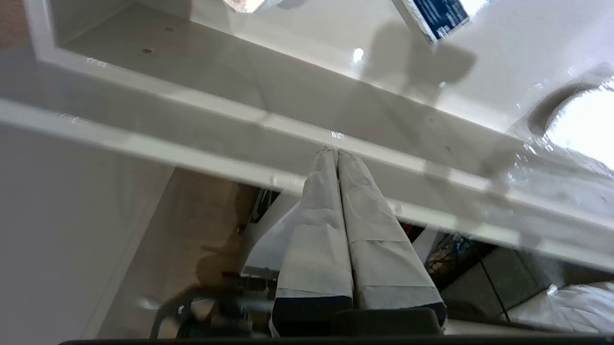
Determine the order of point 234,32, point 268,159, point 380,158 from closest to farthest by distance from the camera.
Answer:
1. point 268,159
2. point 380,158
3. point 234,32

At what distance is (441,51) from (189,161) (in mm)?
336

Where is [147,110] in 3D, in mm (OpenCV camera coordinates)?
(-119, -47, 233)

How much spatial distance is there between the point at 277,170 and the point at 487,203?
0.223 m

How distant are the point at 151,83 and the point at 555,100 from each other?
0.526 meters

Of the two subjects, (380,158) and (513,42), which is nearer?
(380,158)

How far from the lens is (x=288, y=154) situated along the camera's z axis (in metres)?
0.254

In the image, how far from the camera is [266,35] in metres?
0.370

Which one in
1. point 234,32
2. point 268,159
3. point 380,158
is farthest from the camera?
point 234,32

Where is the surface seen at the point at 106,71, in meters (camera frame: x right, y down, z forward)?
(-0.157, -0.080, 0.242)

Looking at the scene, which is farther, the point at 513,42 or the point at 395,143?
the point at 513,42

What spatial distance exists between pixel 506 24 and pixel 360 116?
8.84 inches

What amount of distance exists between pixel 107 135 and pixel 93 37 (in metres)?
0.122

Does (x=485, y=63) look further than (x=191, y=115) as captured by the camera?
Yes

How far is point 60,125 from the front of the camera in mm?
198

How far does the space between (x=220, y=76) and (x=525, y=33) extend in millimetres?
376

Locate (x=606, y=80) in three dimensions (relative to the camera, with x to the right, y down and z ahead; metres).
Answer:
(0.423, -0.130, 0.429)

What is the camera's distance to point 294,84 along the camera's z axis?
333 mm

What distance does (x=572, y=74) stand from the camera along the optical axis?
0.422 meters

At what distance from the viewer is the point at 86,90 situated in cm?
22.5

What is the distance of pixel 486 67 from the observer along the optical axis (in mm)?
405

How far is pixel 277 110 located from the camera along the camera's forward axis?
28.0 centimetres

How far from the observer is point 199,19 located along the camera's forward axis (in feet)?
1.173
